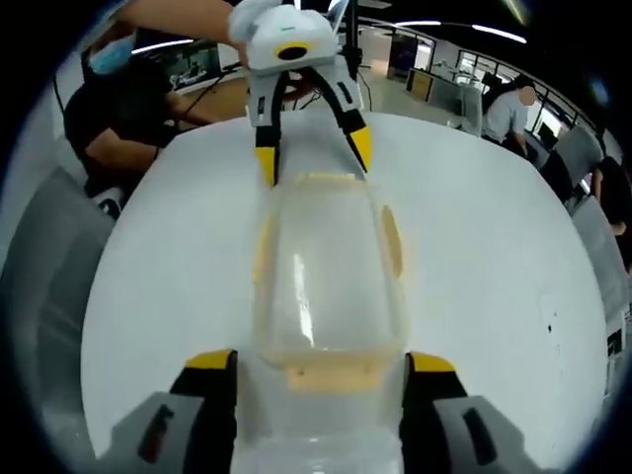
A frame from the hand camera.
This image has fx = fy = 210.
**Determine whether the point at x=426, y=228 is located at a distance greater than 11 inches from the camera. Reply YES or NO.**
NO

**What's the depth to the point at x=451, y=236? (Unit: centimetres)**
Maybe 19.1 centimetres.

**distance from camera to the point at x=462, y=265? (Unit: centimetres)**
17.2 centimetres or so.

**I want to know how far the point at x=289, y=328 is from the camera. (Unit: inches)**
5.5 inches from the camera.

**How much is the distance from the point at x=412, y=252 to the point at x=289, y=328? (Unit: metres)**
I get 0.126 metres.

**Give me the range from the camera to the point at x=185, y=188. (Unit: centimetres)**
Somewhere near 22.8 centimetres.

